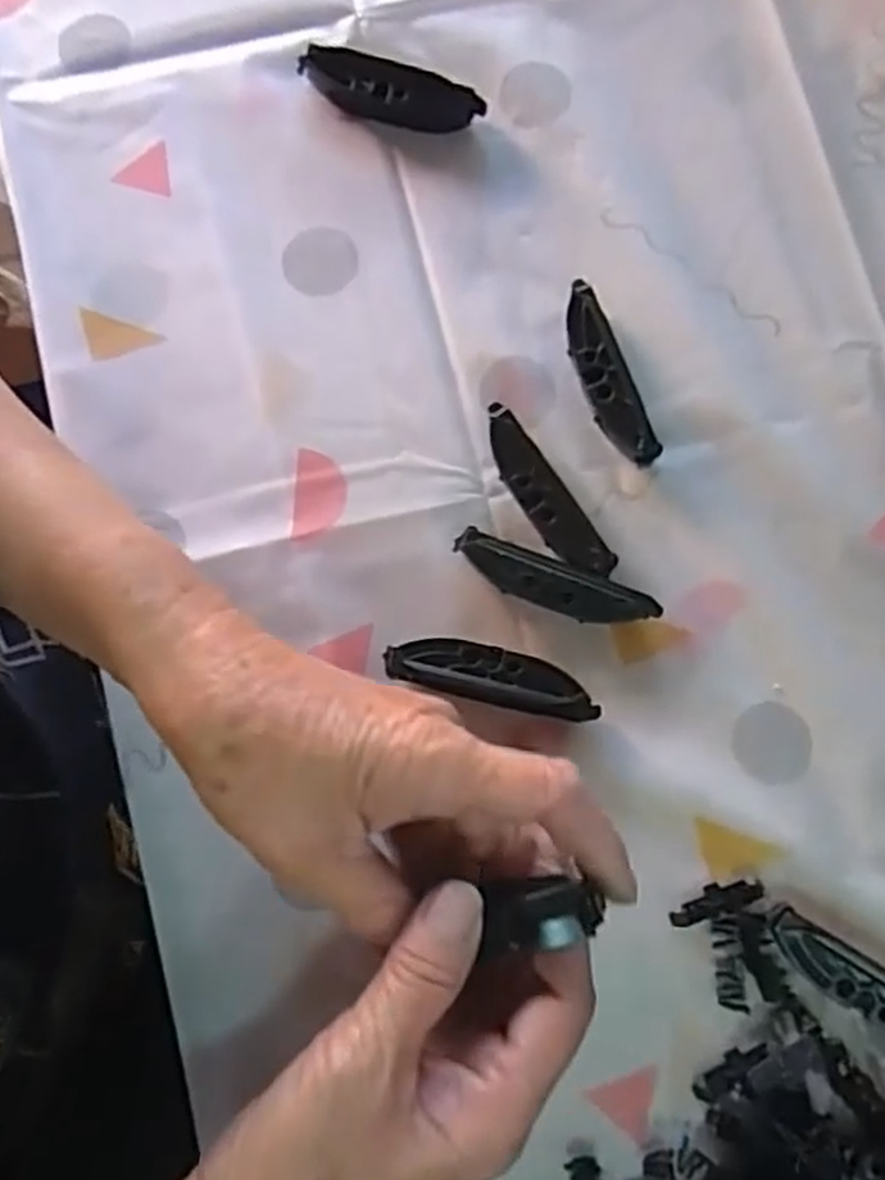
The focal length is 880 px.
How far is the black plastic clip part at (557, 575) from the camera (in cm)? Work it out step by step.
Endpoints: (454, 541), (658, 618)
True span ≈ 8.5 cm
Apparent span = √((658 - 454)² + (618 - 541)²) = 218 px
Depth = focal length × true span / apparent span = 880 × 8.5 / 218 = 34.3 cm
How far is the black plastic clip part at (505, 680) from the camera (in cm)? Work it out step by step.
Endpoints: (383, 658), (601, 708)
True span ≈ 8.6 cm
Apparent span = √((601 - 383)² + (708 - 658)²) = 224 px
Depth = focal length × true span / apparent span = 880 × 8.6 / 224 = 33.8 cm
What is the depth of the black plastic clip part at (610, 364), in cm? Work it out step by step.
Endpoints: (571, 283), (646, 466)
True span ≈ 8.0 cm
Apparent span = √((646 - 571)² + (466 - 283)²) = 198 px
Depth = focal length × true span / apparent span = 880 × 8.0 / 198 = 35.6 cm
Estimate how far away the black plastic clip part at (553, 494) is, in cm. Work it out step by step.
Endpoints: (487, 408), (608, 576)
True span ≈ 8.3 cm
Apparent span = √((608 - 487)² + (576 - 408)²) = 207 px
Depth = focal length × true span / apparent span = 880 × 8.3 / 207 = 35.3 cm
